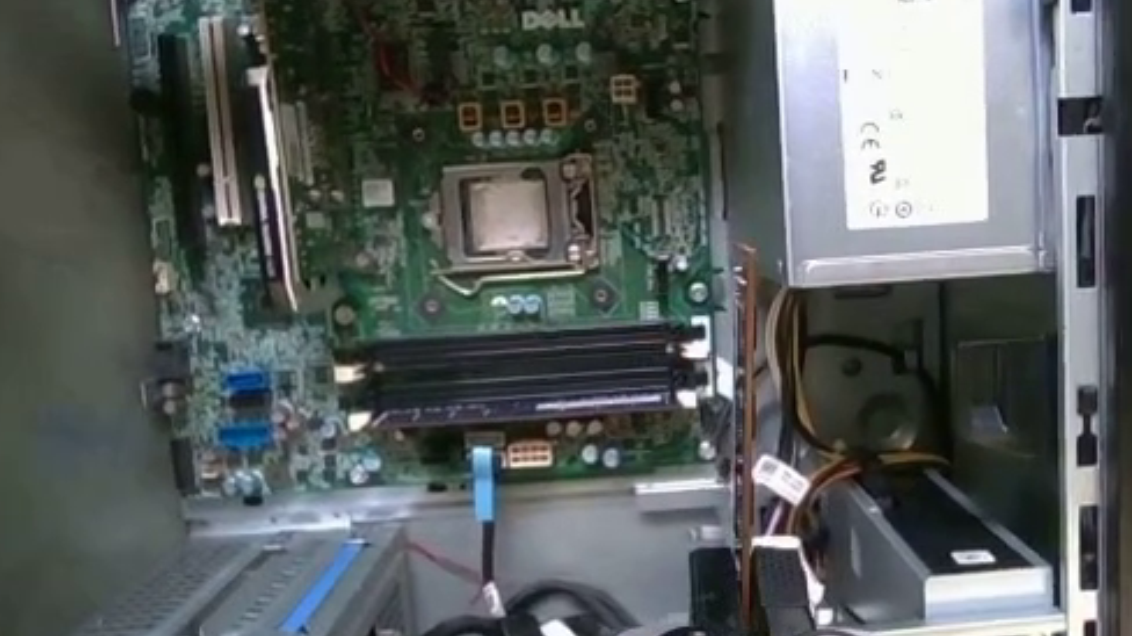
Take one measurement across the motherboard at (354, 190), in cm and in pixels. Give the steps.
Physical size ~ 24.3 cm
Endpoints: (150, 203), (705, 170)
Size in pixels = sqrt((705 - 150)**2 + (203 - 170)**2) = 556 px
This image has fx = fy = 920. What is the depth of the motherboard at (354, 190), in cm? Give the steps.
Depth = focal length * physical size / size in pixels = 920 * 24.3 / 556 = 40.2 cm
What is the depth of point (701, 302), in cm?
41.3
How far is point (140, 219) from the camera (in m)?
0.392
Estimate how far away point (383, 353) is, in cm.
40.2
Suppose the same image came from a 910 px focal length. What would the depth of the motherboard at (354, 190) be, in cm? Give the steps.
Depth = focal length * physical size / size in pixels = 910 * 24.3 / 556 = 39.8 cm
